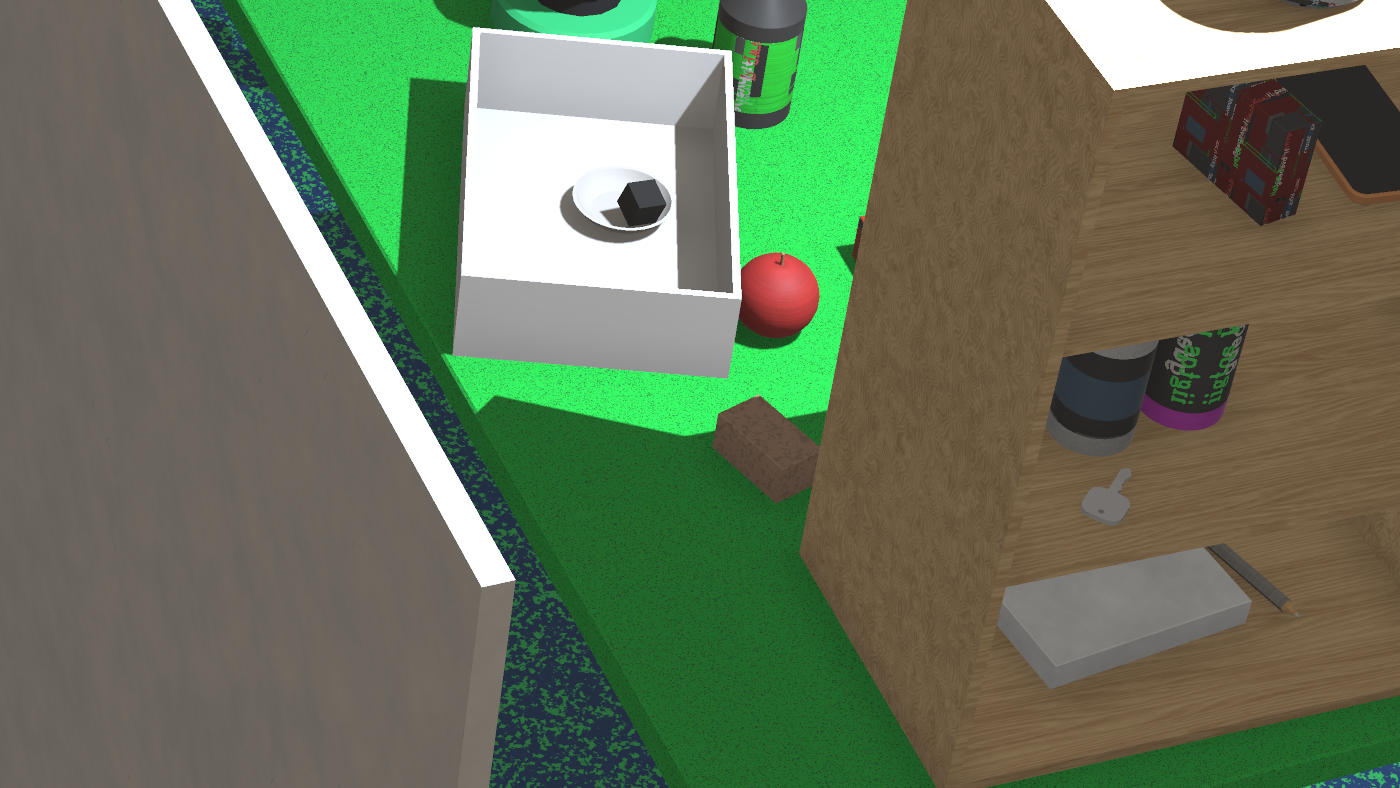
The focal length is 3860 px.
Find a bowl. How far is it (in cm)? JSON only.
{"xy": [606, 192], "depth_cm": 292.9}
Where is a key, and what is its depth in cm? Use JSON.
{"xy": [1108, 501], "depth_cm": 243.9}
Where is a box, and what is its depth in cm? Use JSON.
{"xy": [1250, 144], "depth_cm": 235.3}
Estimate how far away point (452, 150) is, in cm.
295.6
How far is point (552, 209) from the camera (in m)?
2.912
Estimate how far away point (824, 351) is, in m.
2.830
